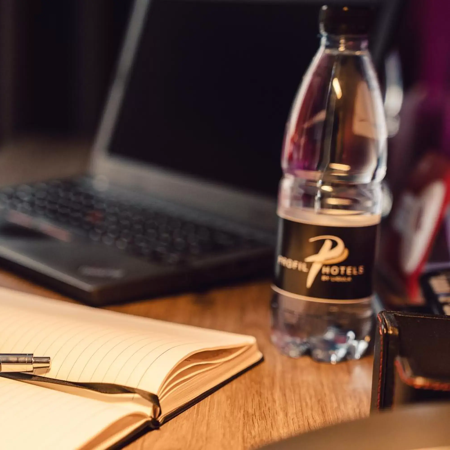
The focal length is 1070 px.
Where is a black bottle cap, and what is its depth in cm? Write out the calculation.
Pixel: (346, 19)
Edges: (319, 20), (374, 19)
Size in the image = √((374 - 319)² + (20 - 19)²) = 55 px
True size ≈ 3.0 cm
Depth = focal length · true size / size in the image = 1070 · 3.0 / 55 = 58.4 cm
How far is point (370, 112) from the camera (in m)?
0.630
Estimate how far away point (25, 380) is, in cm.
54.5
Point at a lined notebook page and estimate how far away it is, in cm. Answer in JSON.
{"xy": [35, 333], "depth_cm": 57.5}
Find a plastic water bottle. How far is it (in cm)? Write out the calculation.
Pixel: (331, 198)
Edges: (318, 359), (347, 9)
Size in the image = √((347 - 318)² + (359 - 9)²) = 351 px
True size ≈ 20.6 cm
Depth = focal length · true size / size in the image = 1070 · 20.6 / 351 = 62.8 cm
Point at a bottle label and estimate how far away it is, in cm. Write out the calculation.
Pixel: (324, 261)
Edges: (276, 258), (373, 264)
Size in the image = √((373 - 276)² + (264 - 258)²) = 97 px
True size ≈ 5.3 cm
Depth = focal length · true size / size in the image = 1070 · 5.3 / 97 = 58.5 cm
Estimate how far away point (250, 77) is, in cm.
85.2
